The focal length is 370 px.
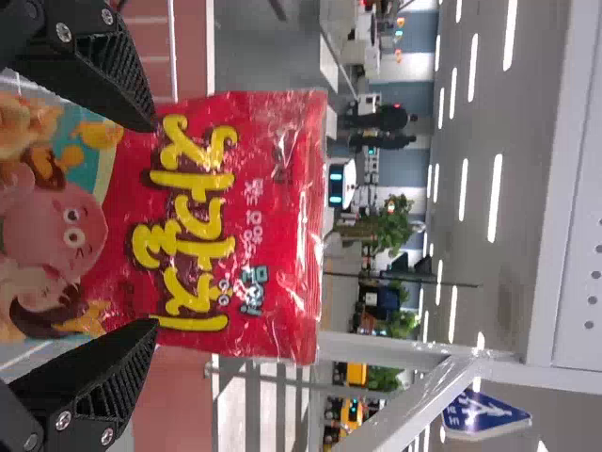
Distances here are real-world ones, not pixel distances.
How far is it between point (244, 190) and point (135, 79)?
6.9 cm

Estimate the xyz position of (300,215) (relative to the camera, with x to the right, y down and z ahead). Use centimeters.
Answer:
(-0.2, -0.4, 18.5)

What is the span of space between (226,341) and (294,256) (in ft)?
0.18

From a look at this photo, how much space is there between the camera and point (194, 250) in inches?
7.17

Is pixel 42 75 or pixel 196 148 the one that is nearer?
pixel 42 75

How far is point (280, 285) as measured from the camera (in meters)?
0.18

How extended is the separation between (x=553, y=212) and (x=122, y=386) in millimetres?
235

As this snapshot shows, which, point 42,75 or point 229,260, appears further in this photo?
point 229,260

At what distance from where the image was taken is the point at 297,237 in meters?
0.18

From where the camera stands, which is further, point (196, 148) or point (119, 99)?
point (196, 148)

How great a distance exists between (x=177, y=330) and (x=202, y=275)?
1.30 inches

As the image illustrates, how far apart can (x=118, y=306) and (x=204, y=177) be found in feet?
0.27

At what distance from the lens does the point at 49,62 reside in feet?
0.33

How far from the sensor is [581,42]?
0.655ft

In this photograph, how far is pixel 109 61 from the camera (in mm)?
114

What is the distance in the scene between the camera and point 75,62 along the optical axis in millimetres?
102

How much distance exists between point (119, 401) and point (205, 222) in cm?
8.8

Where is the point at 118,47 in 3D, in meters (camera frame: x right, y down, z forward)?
(-0.060, -0.057, 0.118)

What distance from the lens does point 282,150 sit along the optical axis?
0.18 meters

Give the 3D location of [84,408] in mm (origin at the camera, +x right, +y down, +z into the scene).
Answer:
(-59, 50, 99)

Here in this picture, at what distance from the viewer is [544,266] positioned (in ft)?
0.73
